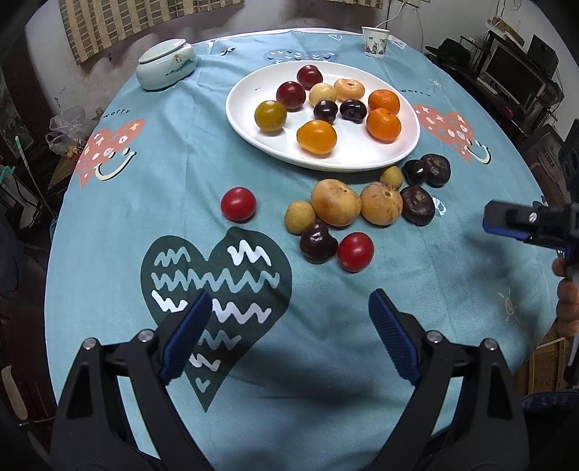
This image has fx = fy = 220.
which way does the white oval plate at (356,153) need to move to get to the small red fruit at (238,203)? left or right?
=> Left
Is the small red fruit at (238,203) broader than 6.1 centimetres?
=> No
